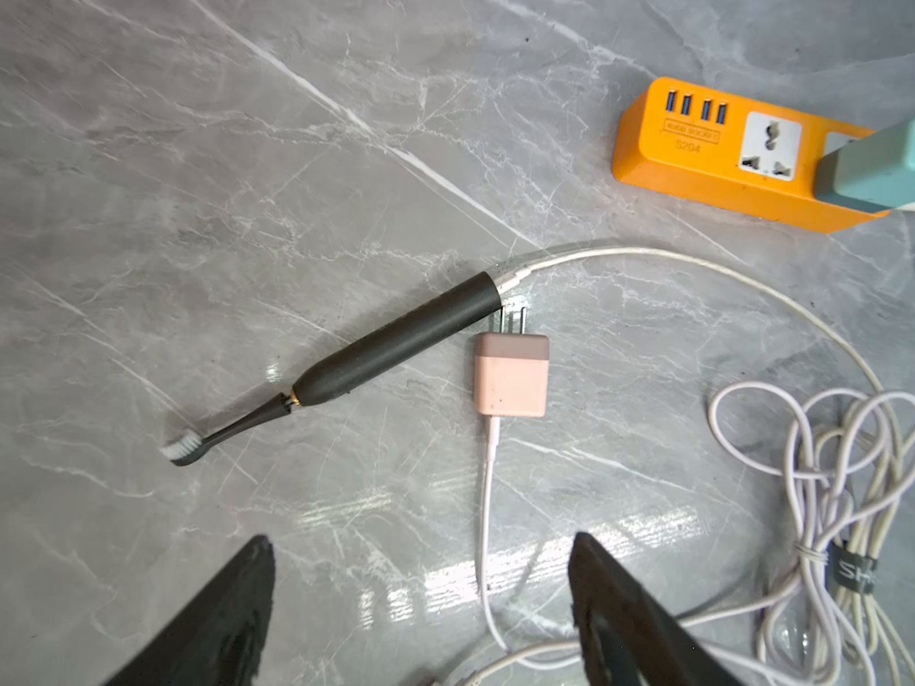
The separation between the fingertips and the black toothbrush @ column 398, row 350 measures 143 mm.
The axial distance from the jaws to the pink adapter @ column 511, row 374 is 129 mm.
The left/right gap between the gripper fingers and the pink adapter @ column 511, row 374 measures 50 mm to the right.
